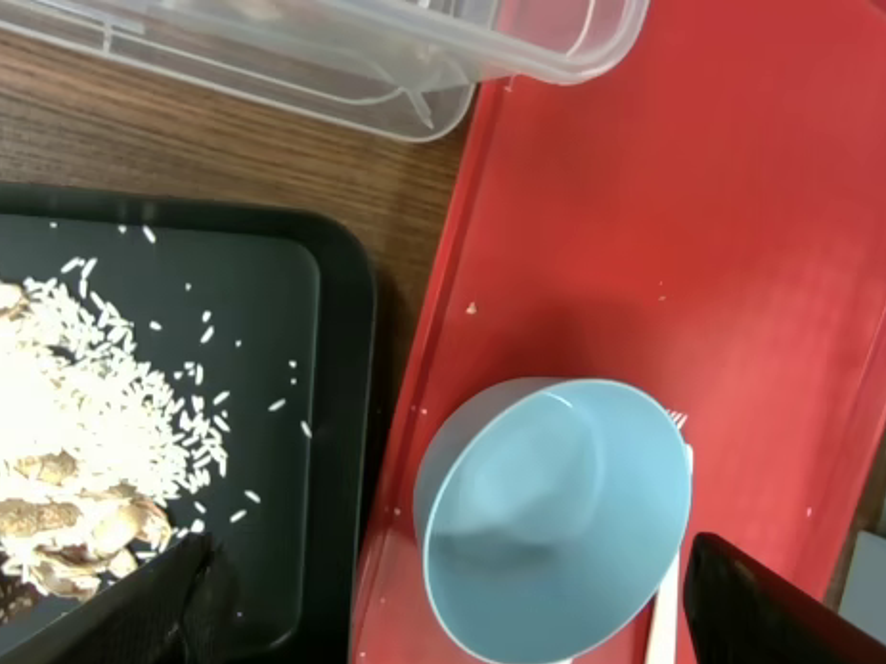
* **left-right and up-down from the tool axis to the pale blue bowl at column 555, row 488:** Right by 4.4 cm / down by 11.2 cm.
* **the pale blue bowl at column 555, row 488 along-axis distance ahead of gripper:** 15.6 cm.
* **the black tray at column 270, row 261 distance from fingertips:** 15.4 cm.
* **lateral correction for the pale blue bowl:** Right.
